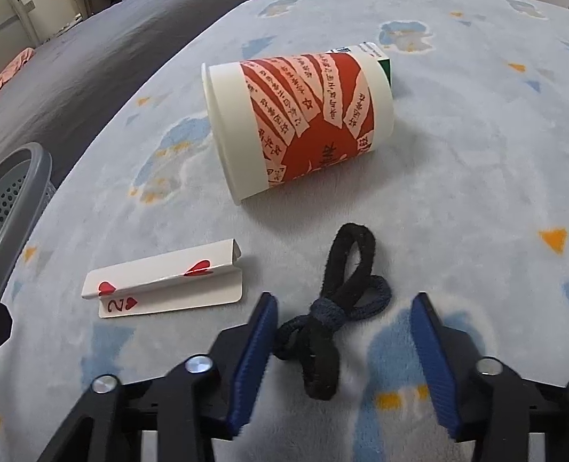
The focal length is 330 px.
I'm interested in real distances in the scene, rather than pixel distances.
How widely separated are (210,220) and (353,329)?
3.65 inches

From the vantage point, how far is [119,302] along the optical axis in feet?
0.505

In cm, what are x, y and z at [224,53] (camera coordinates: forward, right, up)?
(30.2, -6.9, 18.2)

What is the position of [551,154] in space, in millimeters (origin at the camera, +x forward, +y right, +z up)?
(138, 150, 45)

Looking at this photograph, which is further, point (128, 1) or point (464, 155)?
point (128, 1)

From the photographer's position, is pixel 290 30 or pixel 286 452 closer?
pixel 286 452

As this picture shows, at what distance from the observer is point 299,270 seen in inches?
5.51

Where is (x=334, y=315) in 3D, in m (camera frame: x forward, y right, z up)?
(0.114, 0.017, -0.030)

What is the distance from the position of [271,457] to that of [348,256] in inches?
3.46

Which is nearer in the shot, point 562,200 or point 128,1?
point 562,200

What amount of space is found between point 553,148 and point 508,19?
0.799 ft

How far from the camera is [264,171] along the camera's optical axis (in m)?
0.136

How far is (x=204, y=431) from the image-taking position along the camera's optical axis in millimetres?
67

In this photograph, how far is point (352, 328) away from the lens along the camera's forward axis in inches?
4.71

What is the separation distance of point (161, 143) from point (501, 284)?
9.11 inches

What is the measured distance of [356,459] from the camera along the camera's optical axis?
0.091m

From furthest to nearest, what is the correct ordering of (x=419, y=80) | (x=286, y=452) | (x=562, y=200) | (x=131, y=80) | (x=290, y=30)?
(x=131, y=80) → (x=290, y=30) → (x=419, y=80) → (x=562, y=200) → (x=286, y=452)

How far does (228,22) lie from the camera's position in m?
0.377

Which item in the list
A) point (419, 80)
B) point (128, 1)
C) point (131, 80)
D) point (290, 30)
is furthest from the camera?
point (128, 1)

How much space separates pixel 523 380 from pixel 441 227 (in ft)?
0.280

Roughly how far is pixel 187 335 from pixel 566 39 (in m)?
0.438

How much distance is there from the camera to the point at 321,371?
0.303 ft

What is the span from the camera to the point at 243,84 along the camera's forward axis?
0.399ft
